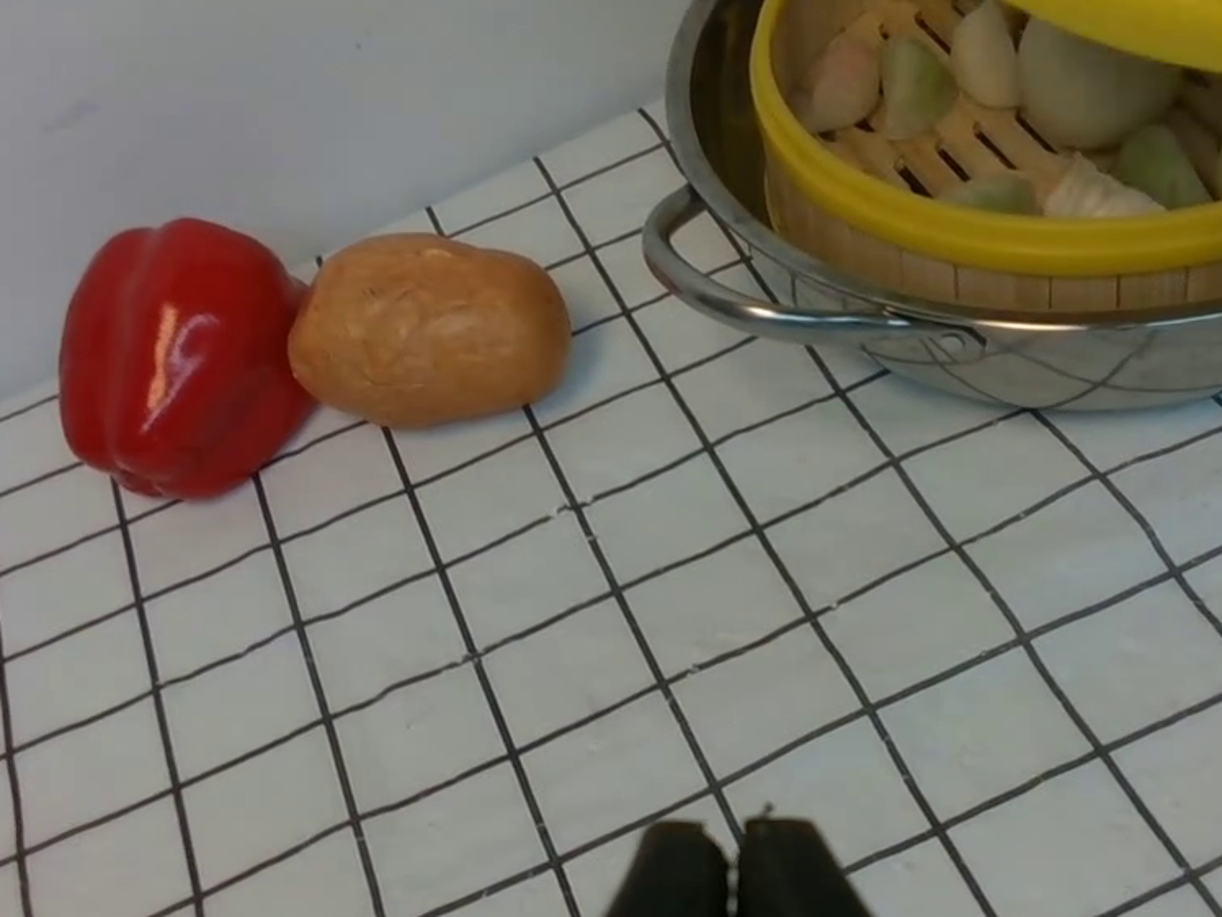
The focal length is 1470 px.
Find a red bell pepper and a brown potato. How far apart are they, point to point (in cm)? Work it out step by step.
Red bell pepper: at (185, 404), depth ≈ 47.2 cm
Brown potato: at (432, 335), depth ≈ 46.3 cm
Offset in the image plane ≈ 8.3 cm
Depth offset = 47.2 − 46.3 = 0.9 cm
Total distance = √(offset in the image plane² + depth offset²) = √(8.3² + 0.9²) = 8.3 cm
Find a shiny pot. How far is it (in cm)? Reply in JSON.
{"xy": [1150, 355], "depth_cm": 40.6}
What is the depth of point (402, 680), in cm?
44.0
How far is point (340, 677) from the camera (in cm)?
44.5
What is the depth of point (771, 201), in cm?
46.1
